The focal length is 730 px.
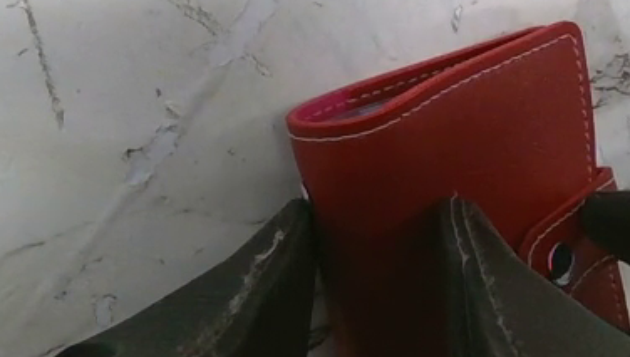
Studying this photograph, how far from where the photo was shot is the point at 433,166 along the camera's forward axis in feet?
0.470

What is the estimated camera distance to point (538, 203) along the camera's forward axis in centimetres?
15.8

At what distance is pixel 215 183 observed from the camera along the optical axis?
0.147 m

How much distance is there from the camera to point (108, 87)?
134 mm

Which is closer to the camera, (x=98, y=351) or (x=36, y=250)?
(x=98, y=351)

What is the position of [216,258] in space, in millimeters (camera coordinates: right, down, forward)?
(-19, 16, 151)

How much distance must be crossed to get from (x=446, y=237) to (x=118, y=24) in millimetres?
69

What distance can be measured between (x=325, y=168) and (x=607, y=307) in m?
0.088

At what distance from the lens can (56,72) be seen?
0.131 m

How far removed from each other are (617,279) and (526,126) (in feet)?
0.170

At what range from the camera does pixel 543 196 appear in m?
0.158

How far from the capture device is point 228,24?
140 millimetres

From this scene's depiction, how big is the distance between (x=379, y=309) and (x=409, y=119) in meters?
0.040

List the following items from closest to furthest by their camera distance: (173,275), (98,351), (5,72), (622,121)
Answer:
(98,351) < (5,72) < (173,275) < (622,121)

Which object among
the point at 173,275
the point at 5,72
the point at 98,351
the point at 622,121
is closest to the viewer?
the point at 98,351

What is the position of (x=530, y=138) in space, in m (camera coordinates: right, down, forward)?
(0.047, -0.009, 0.153)

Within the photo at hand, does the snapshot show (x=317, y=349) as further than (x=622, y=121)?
No

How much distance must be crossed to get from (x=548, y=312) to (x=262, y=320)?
3.5 centimetres

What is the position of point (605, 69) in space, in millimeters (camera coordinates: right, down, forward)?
(77, -29, 182)

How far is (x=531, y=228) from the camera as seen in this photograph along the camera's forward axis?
158mm

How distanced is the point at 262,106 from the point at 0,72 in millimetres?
46

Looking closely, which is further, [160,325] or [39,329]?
[39,329]

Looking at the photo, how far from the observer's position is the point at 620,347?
0.073 meters
